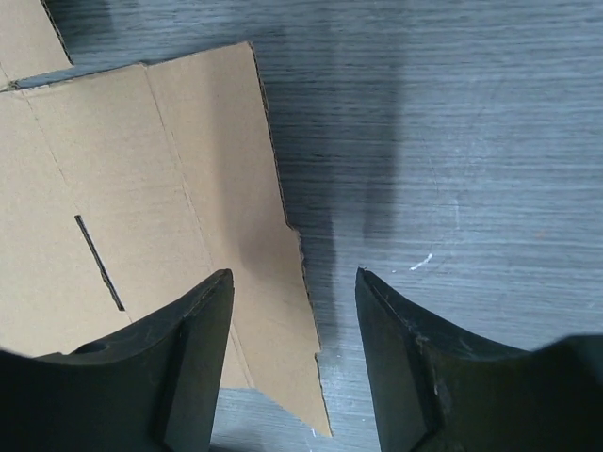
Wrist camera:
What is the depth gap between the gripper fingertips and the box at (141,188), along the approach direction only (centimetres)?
around 4.3 centimetres
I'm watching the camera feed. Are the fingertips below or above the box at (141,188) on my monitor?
below
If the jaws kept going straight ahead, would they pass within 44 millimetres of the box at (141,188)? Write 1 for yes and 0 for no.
0
